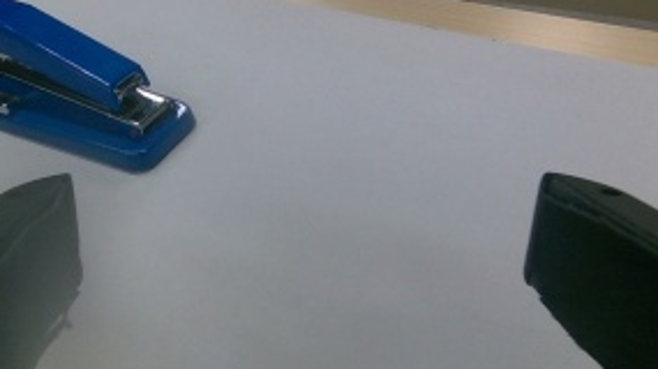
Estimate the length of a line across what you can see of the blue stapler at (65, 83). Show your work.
True size ≈ 5.6 cm
Edge pixels: (44, 142), (83, 36)
Size in pixels = √((83 − 44)² + (142 − 36)²) = 113 px
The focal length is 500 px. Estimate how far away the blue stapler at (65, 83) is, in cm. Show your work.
Depth = focal length × true size / size in pixels = 500 × 5.6 / 113 = 24.8 cm
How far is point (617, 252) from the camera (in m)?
0.07
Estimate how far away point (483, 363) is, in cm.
16.0
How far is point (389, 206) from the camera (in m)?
0.21
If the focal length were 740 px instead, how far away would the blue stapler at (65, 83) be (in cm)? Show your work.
Depth = focal length × true size / size in pixels = 740 × 5.6 / 113 = 36.7 cm
